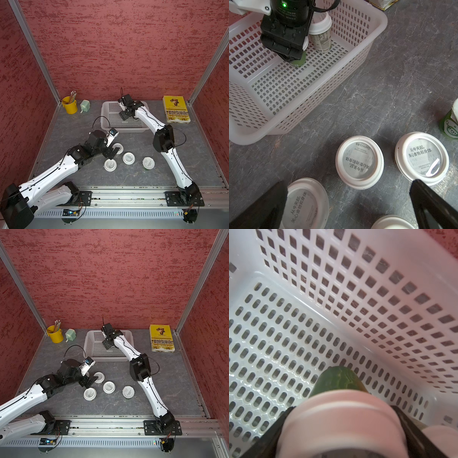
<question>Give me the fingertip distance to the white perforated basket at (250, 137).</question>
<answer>6 in away.</answer>
